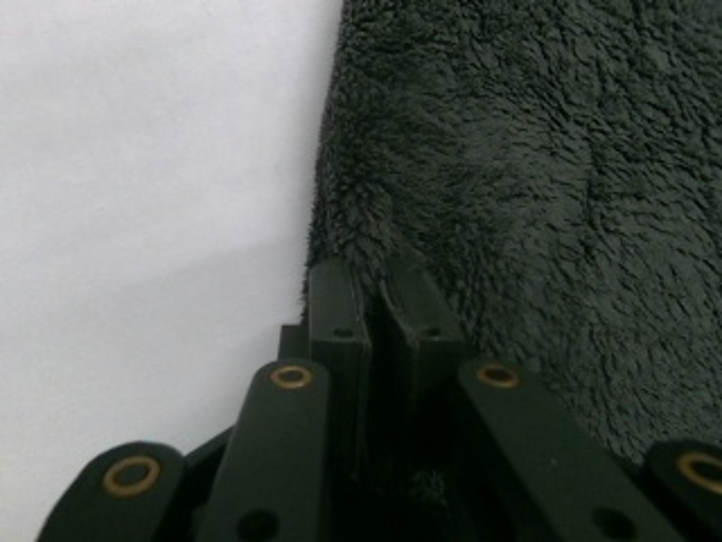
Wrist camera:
Prompt: Distance from camera: which is greater, the point at (x=59, y=30) or the point at (x=362, y=418)?
Response: the point at (x=59, y=30)

Prompt: Which of these two is further from the camera: the point at (x=120, y=188), the point at (x=283, y=73)?
Response: the point at (x=283, y=73)

Prompt: How far off is the point at (x=59, y=30) from the point at (x=120, y=188)? (Unit: metres)
Response: 0.054 meters

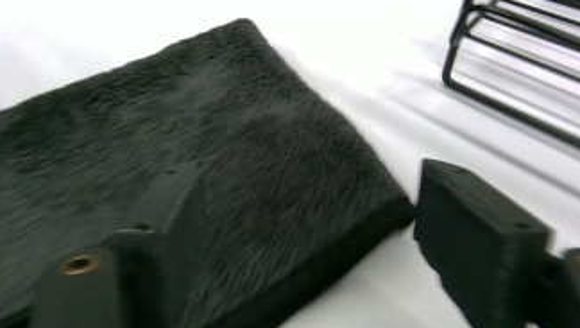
Prompt: Distance from camera: which is greater, the point at (x=251, y=318) or the point at (x=2, y=133)?
Response: the point at (x=2, y=133)

Prompt: Which of these two is further from the camera: the point at (x=29, y=27), the point at (x=346, y=76)?
Response: the point at (x=29, y=27)

Prompt: How far off is the point at (x=251, y=318) from the point at (x=2, y=133)? (Unit: metres)
Response: 0.170 meters

